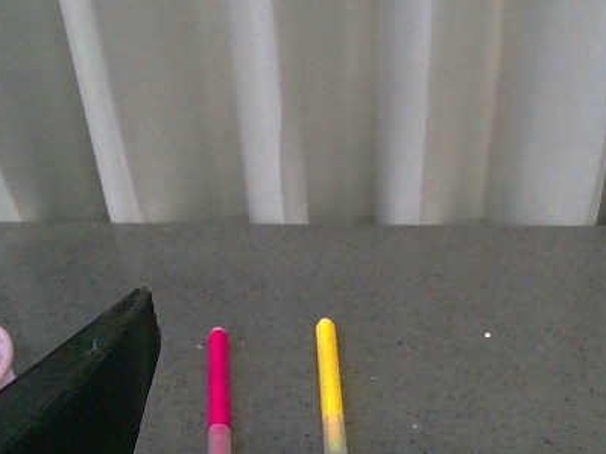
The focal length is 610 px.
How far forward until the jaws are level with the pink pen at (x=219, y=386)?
The fingertips would draw even with the pink pen at (x=219, y=386) after a forward move of 232 millimetres.
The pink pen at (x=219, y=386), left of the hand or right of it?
The pink pen at (x=219, y=386) is positioned to the gripper's left.
